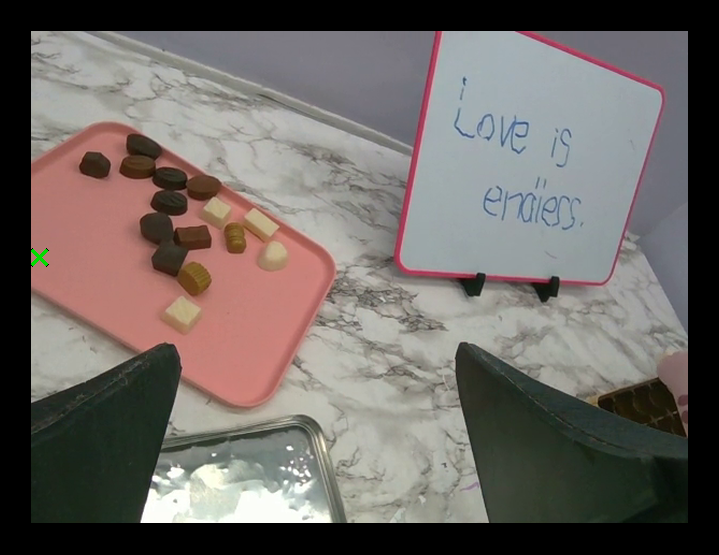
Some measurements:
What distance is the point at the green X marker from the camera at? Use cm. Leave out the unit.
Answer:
39.9
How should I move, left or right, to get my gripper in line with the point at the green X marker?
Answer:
left
